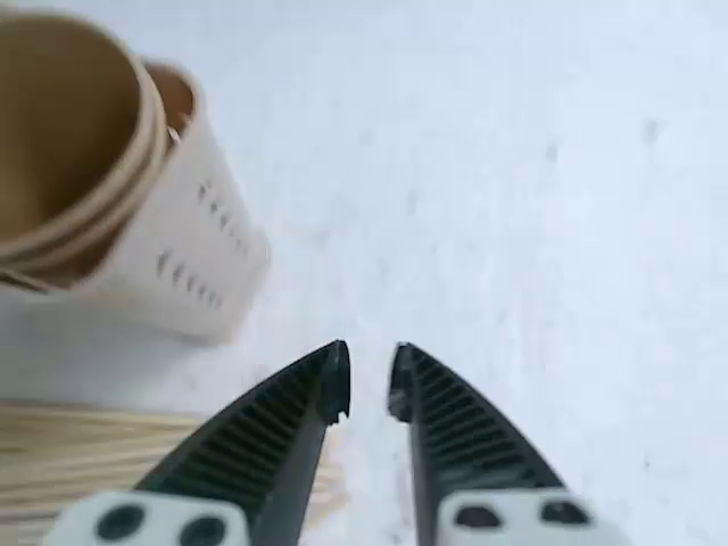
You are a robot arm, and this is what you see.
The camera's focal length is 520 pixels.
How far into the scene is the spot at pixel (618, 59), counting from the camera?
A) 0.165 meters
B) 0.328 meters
B)
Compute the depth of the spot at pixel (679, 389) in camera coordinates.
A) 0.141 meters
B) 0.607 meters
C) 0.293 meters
C)
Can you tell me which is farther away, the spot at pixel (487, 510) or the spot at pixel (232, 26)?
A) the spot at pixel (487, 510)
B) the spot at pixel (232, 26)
B)
